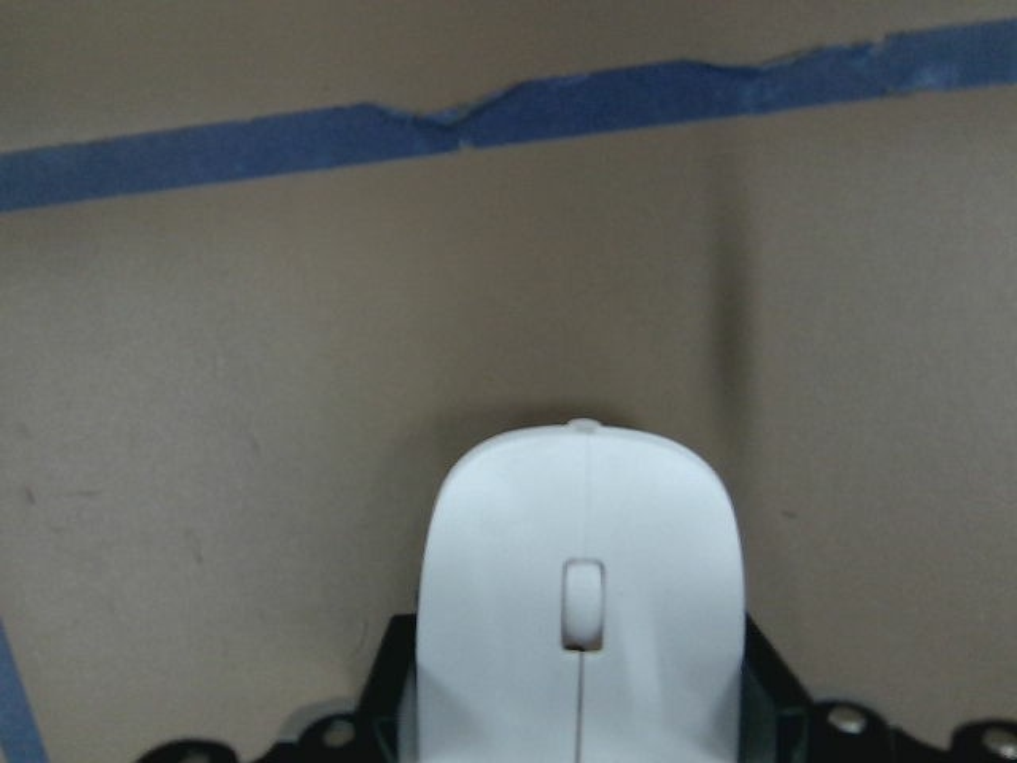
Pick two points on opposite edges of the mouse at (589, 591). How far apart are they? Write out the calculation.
Physical size ≈ 5.7 cm
Opposite edges: (420, 591), (744, 591)
Apparent size = 744 - 420 = 324 px
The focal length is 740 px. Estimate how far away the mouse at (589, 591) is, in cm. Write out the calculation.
Distance = focal length * physical size / apparent size = 740 * 5.7 / 324 = 13.0 cm
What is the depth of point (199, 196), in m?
0.133
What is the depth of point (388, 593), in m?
0.155
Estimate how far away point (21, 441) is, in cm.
14.8
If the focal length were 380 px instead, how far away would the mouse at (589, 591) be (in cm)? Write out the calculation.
Distance = focal length * physical size / apparent size = 380 * 5.7 / 324 = 6.7 cm
